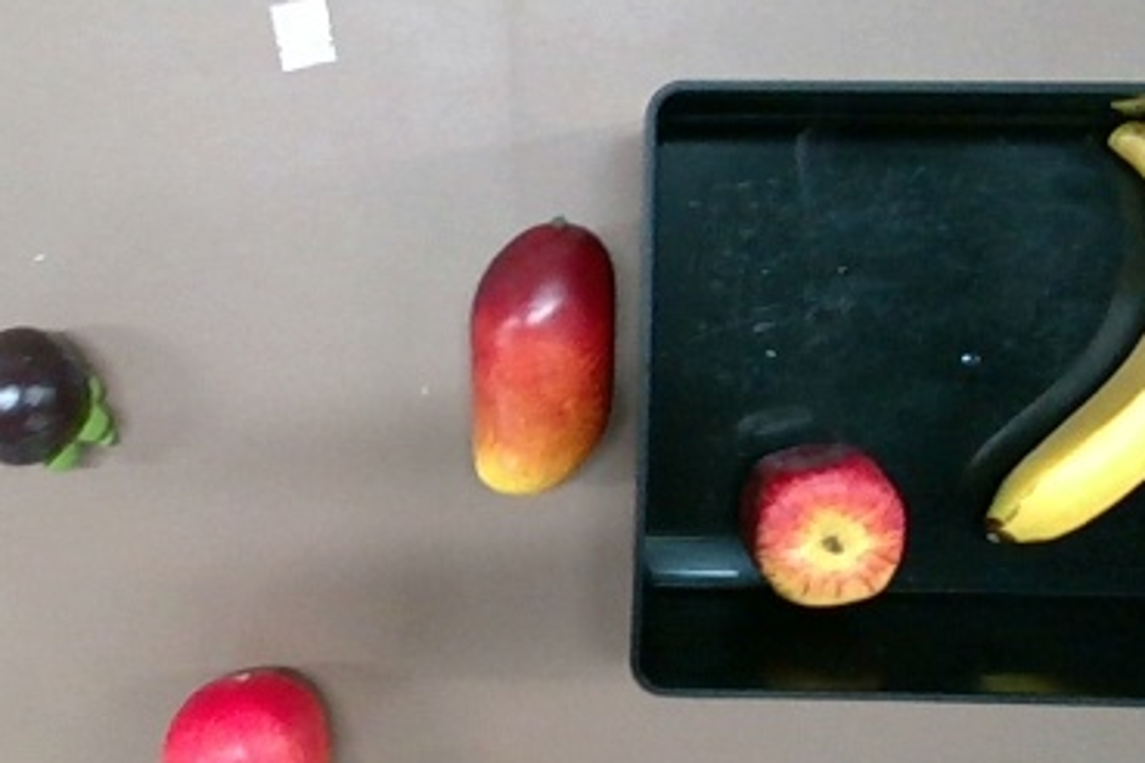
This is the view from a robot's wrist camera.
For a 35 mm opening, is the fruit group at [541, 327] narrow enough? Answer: no
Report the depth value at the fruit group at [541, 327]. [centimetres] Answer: 50.0 cm
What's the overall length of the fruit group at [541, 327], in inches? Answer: 4.6 in
